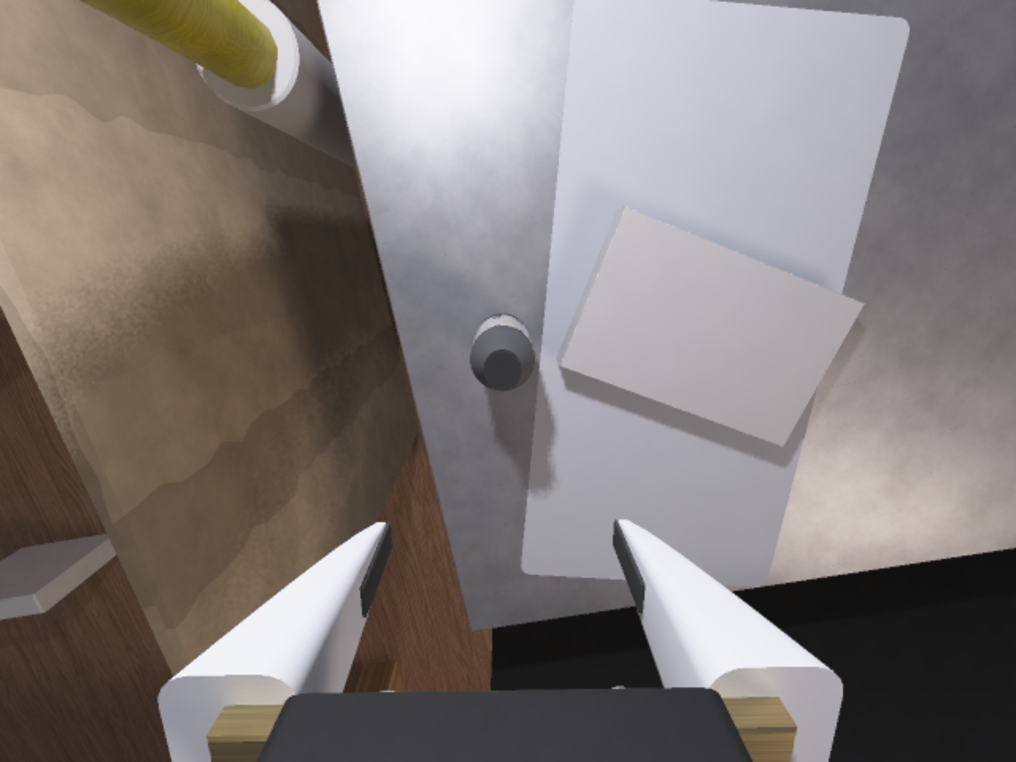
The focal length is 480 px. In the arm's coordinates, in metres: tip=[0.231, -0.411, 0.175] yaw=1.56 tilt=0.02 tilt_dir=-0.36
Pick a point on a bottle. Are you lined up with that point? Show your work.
Bottle: pixel (502, 353)
Where the gripper would land: (503, 344)
Gap right in the image ≈ -0.001 m
Gap up in the image ≈ -0.003 m
Image right, in the arm's axes = (cos(yaw), sin(yaw)) = (cos(1.56), sin(1.56)) = (0.011, 1.000)
Image up, in the arm's axes = (-sin(yaw), cos(yaw)) = (-1.000, 0.011)
Move = gap right × image right + gap up × image up = -0.001 × (0.011, 1.000) + (-0.003) × (-1.000, 0.011) = (0.003, -0.001) m
Goal = tip + move = (0.231, -0.411) + (0.003, -0.001) = (0.234, -0.412) m
Distance to move = √(0.003² + (-0.001)²) = 0.003 m
Lined up (within 0.02 m)? 0.003 < 0.02, so yes
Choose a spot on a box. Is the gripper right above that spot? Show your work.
Box: pixel (704, 327)
Where the gripper would land: (503, 344)
Gap right in the image ≈ 0.192 m
Gap up in the image ≈ 0.000 m
Image right, in the arm's axes = (cos(yaw), sin(yaw)) = (cos(1.56), sin(1.56)) = (0.011, 1.000)
Image up, in the arm's axes = (-sin(yaw), cos(yaw)) = (-1.000, 0.011)
Move = gap right × image right + gap up × image up = 0.192 × (0.011, 1.000) + 0.000 × (-1.000, 0.011) = (0.002, 0.192) m
Goal = tip + move = (0.231, -0.411) + (0.002, 0.192) = (0.233, -0.219) m
Distance to move = √(0.002² + 0.192²) = 0.192 m
Lined up (within 0.02 m)? 0.192 ≥ 0.02, so no
